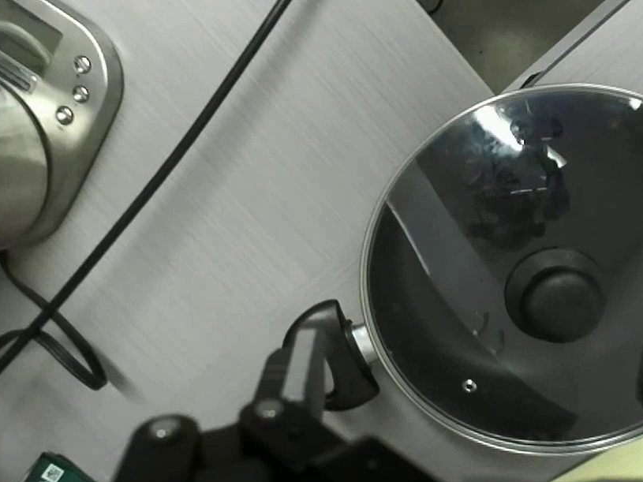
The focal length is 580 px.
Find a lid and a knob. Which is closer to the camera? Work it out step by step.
Lid: at (564, 235), depth ≈ 41.1 cm
Knob: at (554, 297), depth ≈ 34.5 cm
Compare the depths: 34.5 < 41.1
Closer to the camera: knob
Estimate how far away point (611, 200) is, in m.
0.39
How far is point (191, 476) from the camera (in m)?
0.10
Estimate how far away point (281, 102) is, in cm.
48.8
